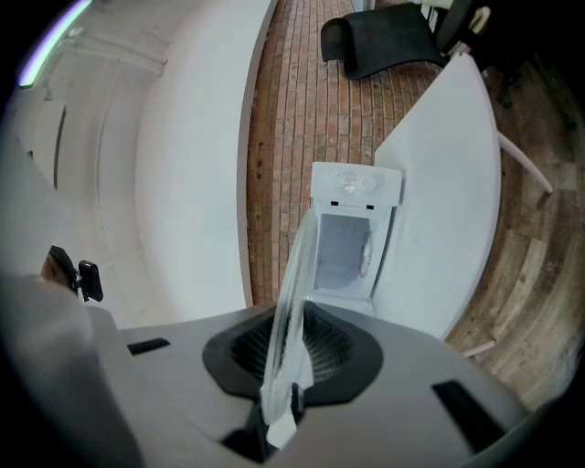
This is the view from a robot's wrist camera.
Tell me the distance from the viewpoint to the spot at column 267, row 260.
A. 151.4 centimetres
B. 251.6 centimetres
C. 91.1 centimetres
C. 91.1 centimetres
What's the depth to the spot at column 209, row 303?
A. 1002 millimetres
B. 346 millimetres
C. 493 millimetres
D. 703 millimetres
A. 1002 millimetres
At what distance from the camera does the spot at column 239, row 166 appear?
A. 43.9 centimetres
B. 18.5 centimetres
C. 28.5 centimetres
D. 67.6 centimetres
D. 67.6 centimetres
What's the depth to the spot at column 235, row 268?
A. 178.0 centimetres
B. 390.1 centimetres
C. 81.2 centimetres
C. 81.2 centimetres
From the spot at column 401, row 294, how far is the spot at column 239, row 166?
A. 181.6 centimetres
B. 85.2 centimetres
B. 85.2 centimetres
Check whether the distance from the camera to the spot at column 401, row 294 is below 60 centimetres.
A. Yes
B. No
A. Yes
